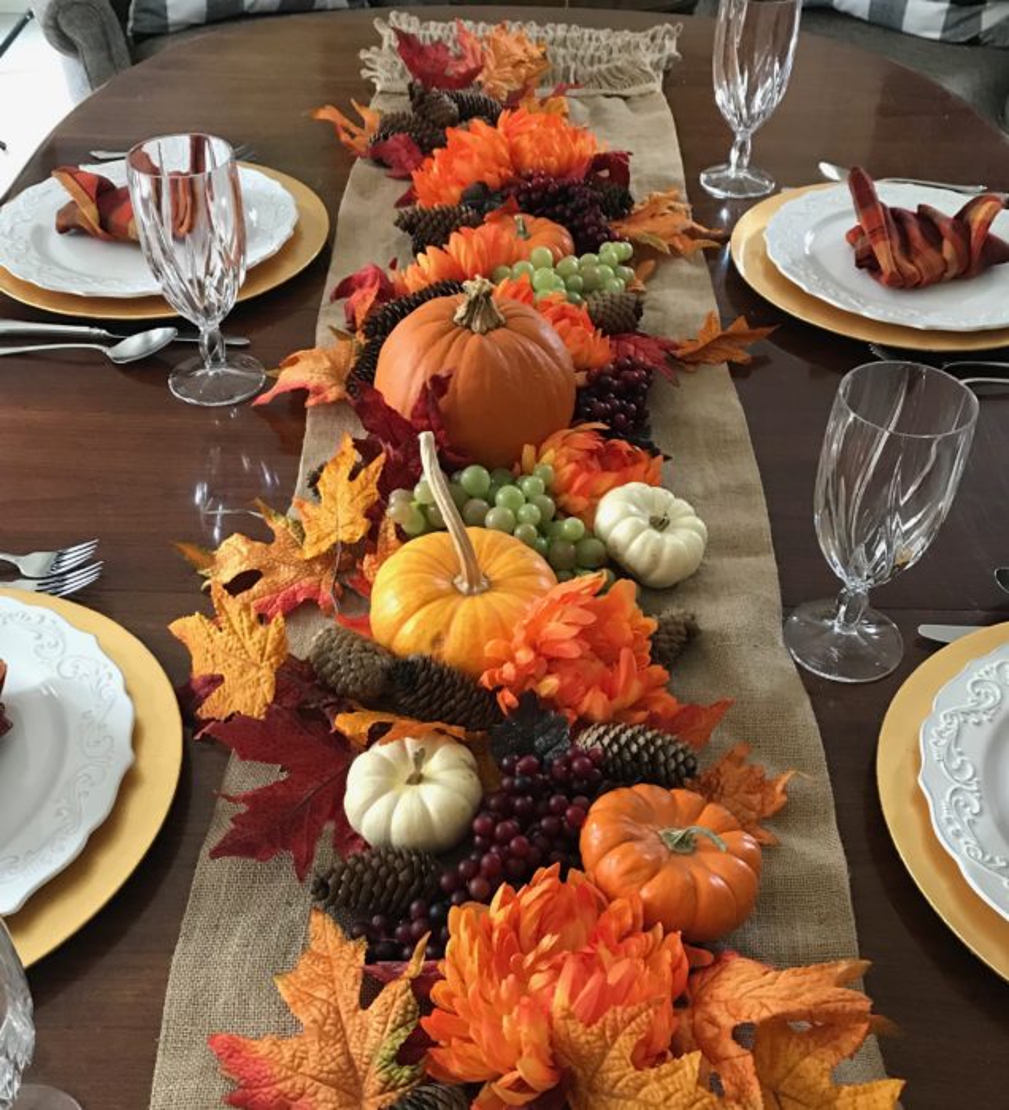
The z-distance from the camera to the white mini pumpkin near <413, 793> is one hundred centimetres.
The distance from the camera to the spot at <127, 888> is ninety-nine centimetres.
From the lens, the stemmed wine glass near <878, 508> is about one hundred ten centimetres away.
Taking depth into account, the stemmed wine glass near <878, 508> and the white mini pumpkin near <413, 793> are thirty-four centimetres apart.
